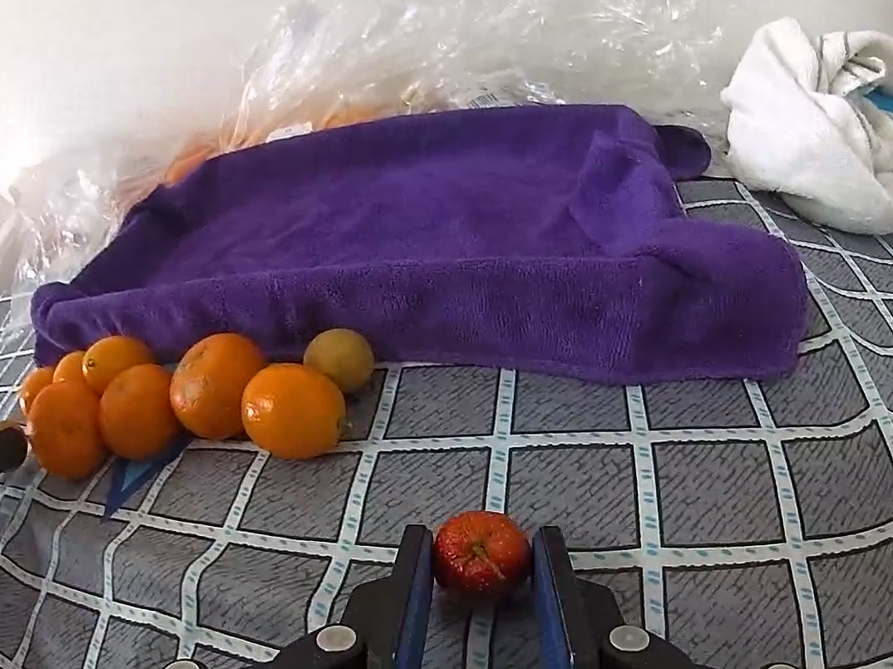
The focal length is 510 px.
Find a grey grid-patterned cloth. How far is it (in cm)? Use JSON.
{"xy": [806, 522], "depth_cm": 12.1}
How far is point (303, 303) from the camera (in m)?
0.181
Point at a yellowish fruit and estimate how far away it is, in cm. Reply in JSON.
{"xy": [340, 353], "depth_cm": 17.3}
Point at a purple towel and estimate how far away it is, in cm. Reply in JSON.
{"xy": [493, 237], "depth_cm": 23.2}
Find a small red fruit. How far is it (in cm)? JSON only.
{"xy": [483, 556], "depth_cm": 10.9}
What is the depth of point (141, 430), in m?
0.166
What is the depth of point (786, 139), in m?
0.208
